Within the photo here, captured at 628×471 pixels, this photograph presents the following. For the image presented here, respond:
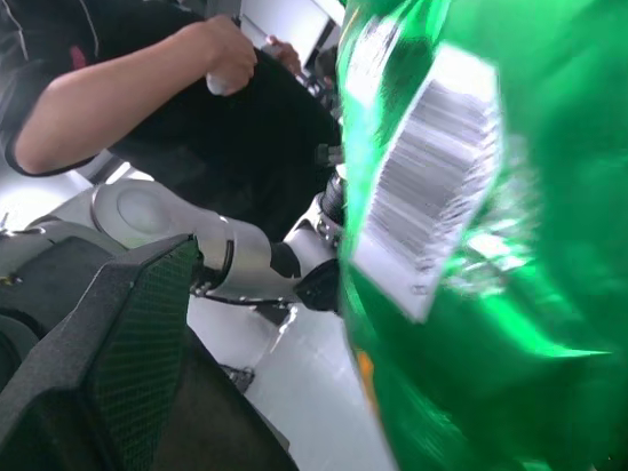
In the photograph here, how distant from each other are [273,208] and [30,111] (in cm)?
47.7

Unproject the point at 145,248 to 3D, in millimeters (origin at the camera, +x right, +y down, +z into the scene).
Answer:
(-34, 3, 91)

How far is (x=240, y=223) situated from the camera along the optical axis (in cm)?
41.6

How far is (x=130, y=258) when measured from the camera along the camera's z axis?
83 mm

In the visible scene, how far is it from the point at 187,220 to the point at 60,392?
302 mm

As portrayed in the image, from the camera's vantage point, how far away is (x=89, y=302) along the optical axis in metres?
0.070

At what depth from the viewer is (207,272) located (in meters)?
0.360

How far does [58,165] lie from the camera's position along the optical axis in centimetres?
60.2

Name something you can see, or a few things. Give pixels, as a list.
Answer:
- bag [498,233]

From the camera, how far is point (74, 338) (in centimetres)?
6.4

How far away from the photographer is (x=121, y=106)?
58.6 centimetres

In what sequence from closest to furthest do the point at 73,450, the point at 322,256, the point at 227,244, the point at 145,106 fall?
the point at 73,450, the point at 227,244, the point at 322,256, the point at 145,106

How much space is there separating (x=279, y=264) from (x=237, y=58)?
416mm

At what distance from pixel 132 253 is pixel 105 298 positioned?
19mm

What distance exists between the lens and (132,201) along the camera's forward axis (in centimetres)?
32.2

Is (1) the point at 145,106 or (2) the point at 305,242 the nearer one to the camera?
(2) the point at 305,242

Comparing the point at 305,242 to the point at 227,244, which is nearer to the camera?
the point at 227,244

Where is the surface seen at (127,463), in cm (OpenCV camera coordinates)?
(-2.8, 3.4, 6.7)
